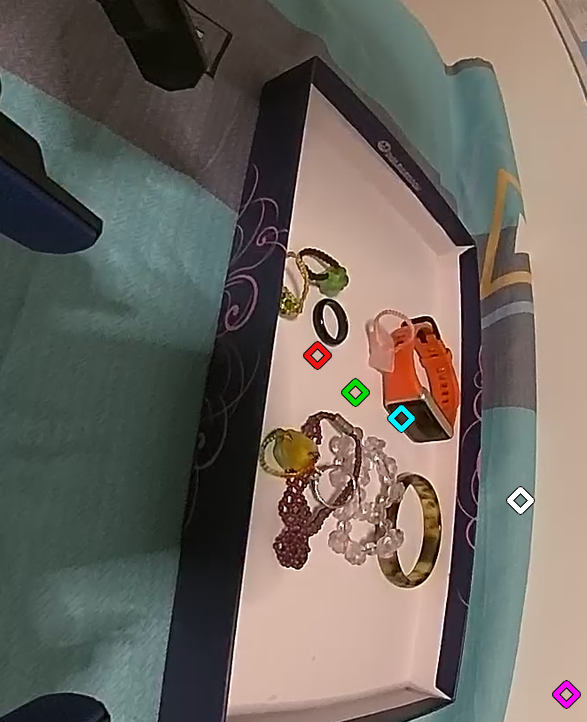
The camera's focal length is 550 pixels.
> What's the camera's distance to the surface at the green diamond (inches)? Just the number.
10.4
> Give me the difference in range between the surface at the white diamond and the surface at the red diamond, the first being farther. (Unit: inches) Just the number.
4.1
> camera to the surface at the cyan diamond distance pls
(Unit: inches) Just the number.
11.2
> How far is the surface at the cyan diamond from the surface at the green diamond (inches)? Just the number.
1.5
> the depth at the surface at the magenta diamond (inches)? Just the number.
11.0
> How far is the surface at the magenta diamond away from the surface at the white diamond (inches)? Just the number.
5.5
